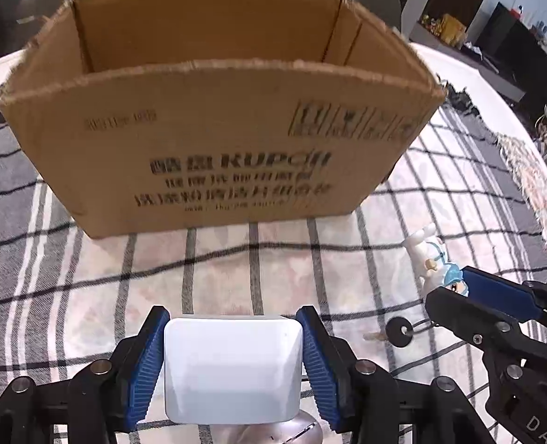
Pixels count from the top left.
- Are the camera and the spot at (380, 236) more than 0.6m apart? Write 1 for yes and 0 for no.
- 0
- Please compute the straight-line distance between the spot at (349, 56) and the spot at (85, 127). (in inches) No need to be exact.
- About 8in.
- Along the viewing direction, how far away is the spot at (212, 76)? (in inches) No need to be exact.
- About 4in.
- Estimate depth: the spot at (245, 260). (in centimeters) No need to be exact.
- About 22cm.
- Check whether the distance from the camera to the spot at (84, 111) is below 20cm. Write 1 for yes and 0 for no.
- 1
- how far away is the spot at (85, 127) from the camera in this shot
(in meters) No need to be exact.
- About 0.10m.
